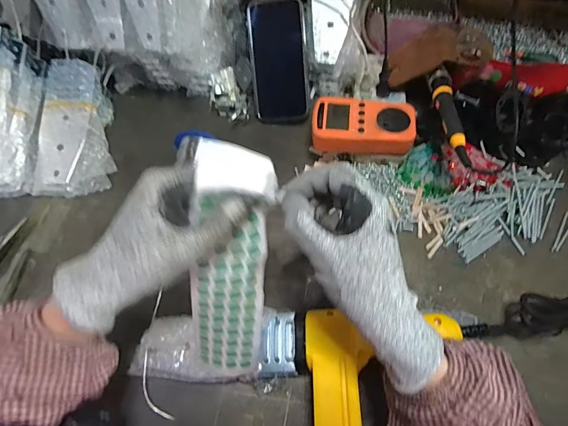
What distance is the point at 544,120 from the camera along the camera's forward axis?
472 millimetres

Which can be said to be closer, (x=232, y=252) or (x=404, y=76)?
(x=232, y=252)

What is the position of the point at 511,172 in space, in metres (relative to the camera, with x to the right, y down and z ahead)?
(0.297, -0.053, 0.434)

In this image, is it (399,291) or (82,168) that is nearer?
(399,291)

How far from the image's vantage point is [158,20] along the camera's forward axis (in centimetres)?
42.2

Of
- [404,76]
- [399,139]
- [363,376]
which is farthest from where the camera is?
[404,76]

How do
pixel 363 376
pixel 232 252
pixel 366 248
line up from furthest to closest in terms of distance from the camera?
pixel 363 376
pixel 232 252
pixel 366 248

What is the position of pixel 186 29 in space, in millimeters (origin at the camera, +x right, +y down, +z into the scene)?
(-116, -223, 446)

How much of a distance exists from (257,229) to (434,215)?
0.253 m

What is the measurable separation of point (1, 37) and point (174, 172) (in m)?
0.361

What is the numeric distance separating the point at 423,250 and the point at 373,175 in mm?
117

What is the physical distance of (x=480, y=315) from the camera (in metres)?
0.384

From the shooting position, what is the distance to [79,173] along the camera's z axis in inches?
18.78

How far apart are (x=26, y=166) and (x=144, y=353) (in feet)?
0.950

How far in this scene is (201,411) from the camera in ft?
1.190

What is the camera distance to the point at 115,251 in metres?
0.256

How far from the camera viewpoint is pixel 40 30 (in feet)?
1.605

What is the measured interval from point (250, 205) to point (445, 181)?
28.3cm

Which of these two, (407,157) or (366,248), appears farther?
(407,157)

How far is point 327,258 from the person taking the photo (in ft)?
0.769

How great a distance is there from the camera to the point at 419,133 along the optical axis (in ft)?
1.567

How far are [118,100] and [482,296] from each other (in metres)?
0.571

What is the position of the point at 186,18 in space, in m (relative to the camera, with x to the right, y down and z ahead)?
(-0.115, -0.235, 0.444)
